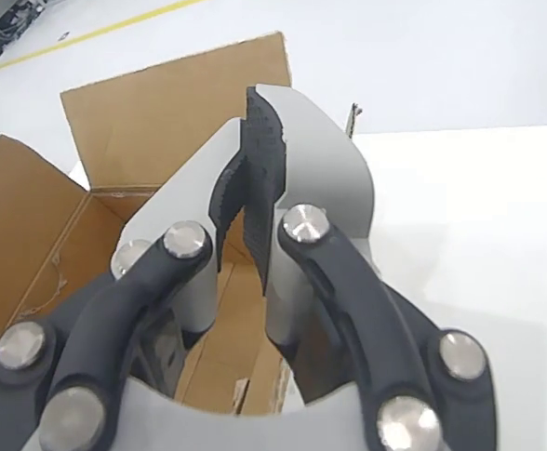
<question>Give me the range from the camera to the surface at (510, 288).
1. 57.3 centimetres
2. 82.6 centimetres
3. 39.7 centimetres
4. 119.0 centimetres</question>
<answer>3</answer>
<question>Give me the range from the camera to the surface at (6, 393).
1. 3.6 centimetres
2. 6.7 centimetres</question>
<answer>2</answer>
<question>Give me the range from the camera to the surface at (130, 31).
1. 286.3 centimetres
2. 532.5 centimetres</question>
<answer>1</answer>
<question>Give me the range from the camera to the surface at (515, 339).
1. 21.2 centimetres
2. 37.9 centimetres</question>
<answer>2</answer>
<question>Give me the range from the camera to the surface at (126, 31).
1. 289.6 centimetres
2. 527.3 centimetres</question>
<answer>1</answer>
